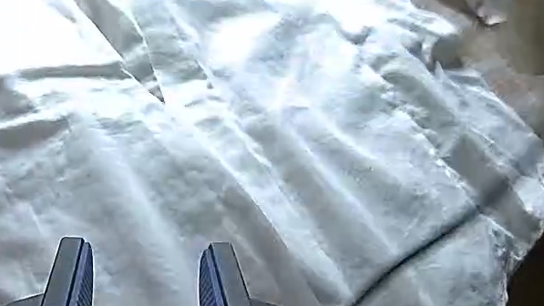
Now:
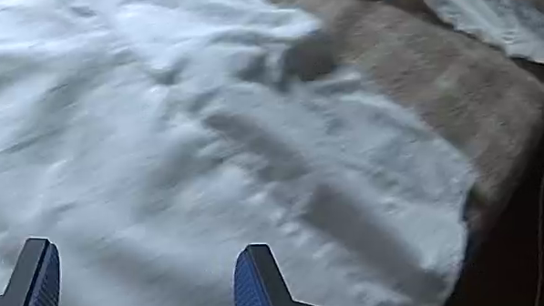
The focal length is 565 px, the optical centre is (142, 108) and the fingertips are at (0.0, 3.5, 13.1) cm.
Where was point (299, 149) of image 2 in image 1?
[450, 107]
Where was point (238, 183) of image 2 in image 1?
[406, 123]
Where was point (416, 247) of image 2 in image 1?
[520, 197]
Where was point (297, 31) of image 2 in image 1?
[441, 30]
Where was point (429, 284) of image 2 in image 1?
[528, 225]
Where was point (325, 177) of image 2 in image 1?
[466, 131]
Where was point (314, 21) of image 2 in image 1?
[451, 27]
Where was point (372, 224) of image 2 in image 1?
[495, 171]
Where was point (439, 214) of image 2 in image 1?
[532, 182]
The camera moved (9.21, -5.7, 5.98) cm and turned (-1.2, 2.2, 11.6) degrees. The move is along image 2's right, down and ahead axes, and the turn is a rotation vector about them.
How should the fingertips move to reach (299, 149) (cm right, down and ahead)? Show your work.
In image 1: (450, 107)
Lens distortion: too large to triangulate
Depth ≈ 23.4 cm
Right of the camera ≈ 6.7 cm
Down from the camera ≈ 1.8 cm
From the fingertips = (right, down, depth) − fingertips = (6.7, 1.8, 23.4) − (0.0, 3.5, 13.1) = (6.7, -1.7, 10.3) cm
Between the fingers? no
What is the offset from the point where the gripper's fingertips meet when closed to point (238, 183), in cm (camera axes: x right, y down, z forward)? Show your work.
In image 1: (406, 123)
Lens distortion: too large to triangulate
Depth ≈ 22.8 cm
Right of the camera = (x − centre x) × depth / focal length = (238 − 142) × 22.8 / 565 = 3.9 cm
Down from the camera = (y − centre y) × depth / focal length = (183 − 108) × 22.8 / 565 = 3.0 cm
From the fingertips = (right, down, depth) − fingertips = (3.9, 3.0, 22.8) − (0.0, 3.5, 13.1) = (3.9, -0.5, 9.7) cm
Between the fingers? no
